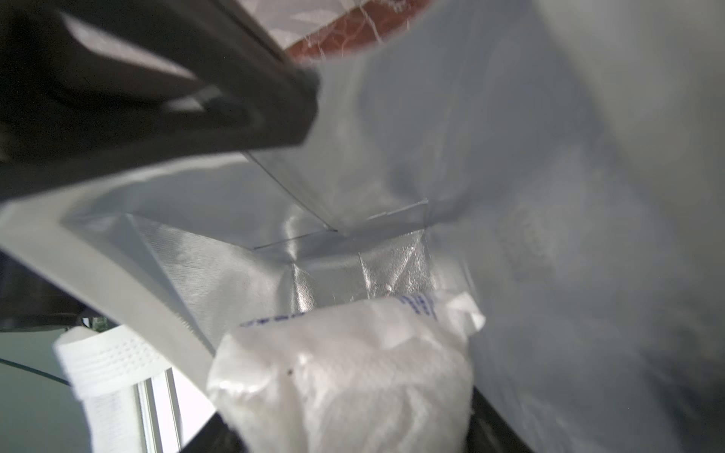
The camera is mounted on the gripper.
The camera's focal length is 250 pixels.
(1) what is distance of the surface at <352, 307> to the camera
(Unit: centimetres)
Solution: 7.0 cm.
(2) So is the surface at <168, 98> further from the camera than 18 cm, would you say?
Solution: No.
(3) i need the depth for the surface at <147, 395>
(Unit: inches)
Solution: 12.3 in.
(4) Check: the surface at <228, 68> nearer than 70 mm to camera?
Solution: Yes.
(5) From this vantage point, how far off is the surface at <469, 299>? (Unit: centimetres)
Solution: 6.8 cm.
